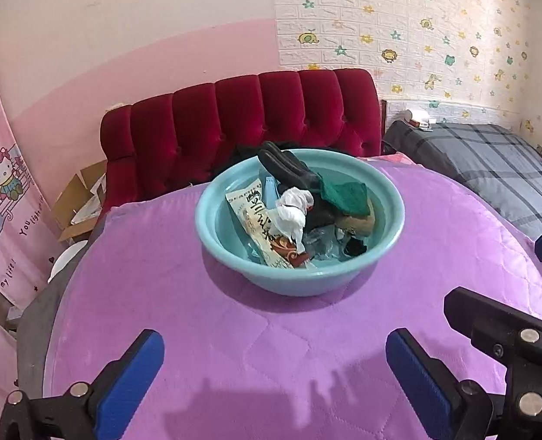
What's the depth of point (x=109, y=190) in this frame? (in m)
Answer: The camera is 0.973 m from point (x=109, y=190).
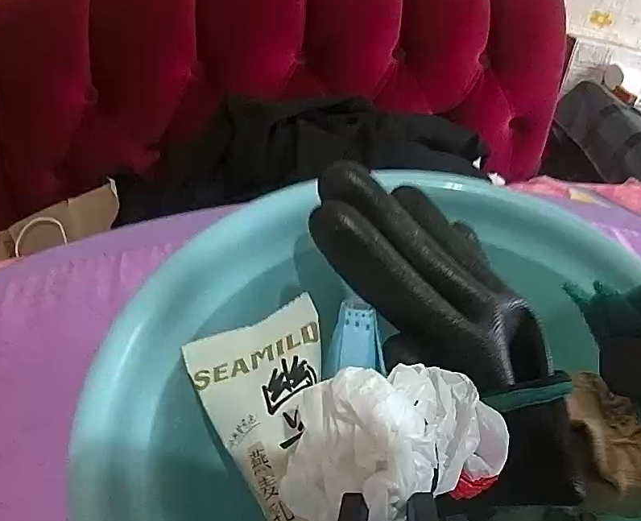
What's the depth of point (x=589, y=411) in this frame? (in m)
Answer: The camera is 0.177 m from point (x=589, y=411).
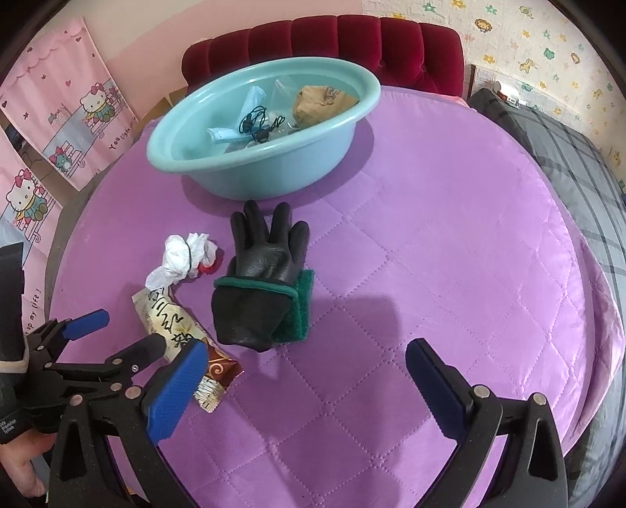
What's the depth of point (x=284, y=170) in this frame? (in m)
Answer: The camera is 0.197 m from point (x=284, y=170).
